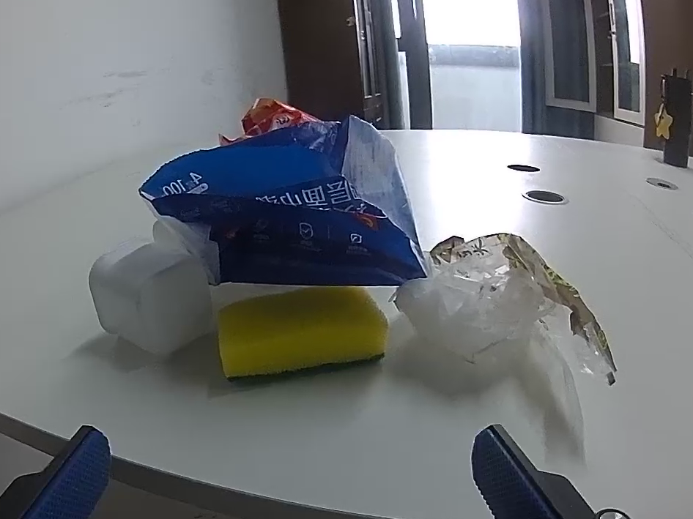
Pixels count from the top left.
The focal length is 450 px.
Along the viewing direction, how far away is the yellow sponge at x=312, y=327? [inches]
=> 9.4 in
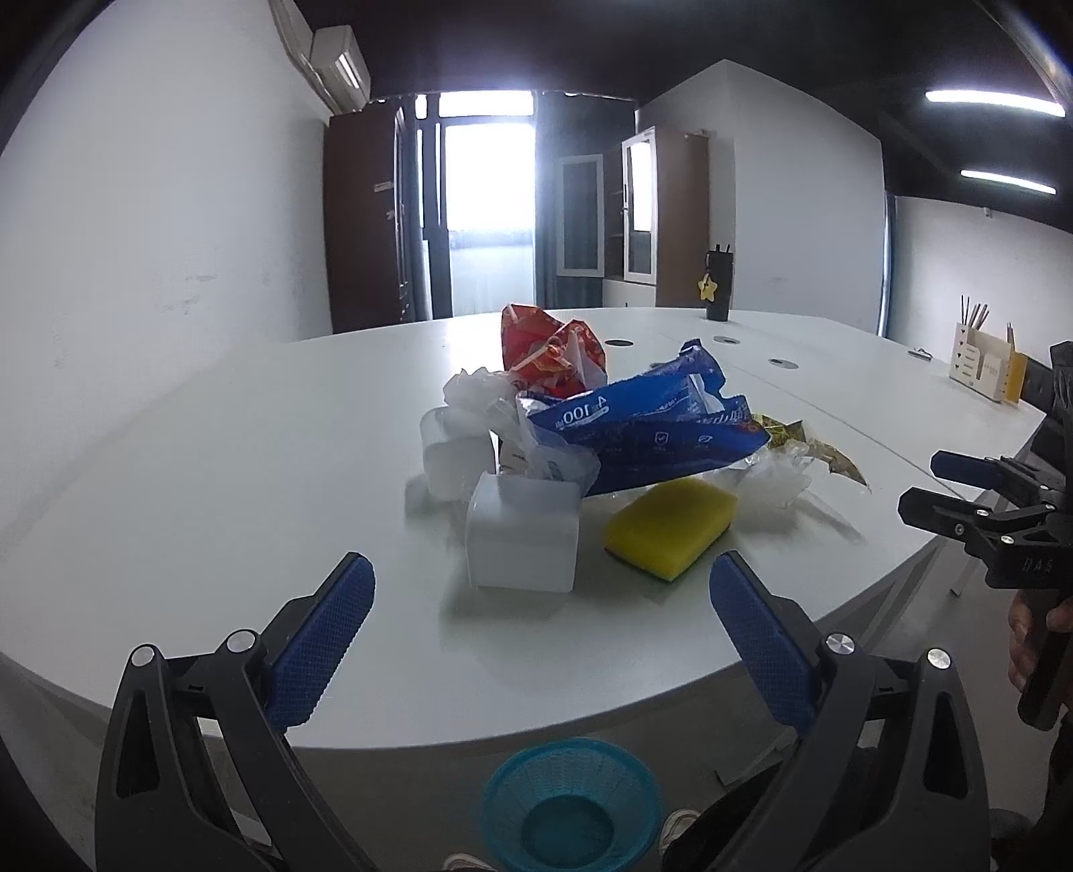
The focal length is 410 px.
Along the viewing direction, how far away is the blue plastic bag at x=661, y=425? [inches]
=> 9.2 in
